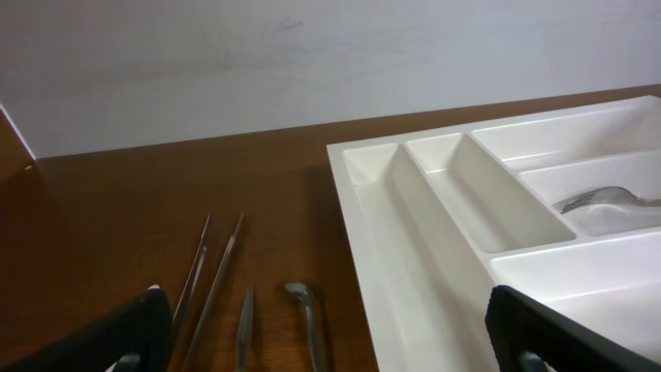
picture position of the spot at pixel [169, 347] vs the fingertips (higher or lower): lower
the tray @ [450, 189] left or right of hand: right
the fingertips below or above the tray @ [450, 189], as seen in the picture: below
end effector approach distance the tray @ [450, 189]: 292 millimetres
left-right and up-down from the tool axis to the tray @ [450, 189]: right 144 millimetres and down 109 millimetres
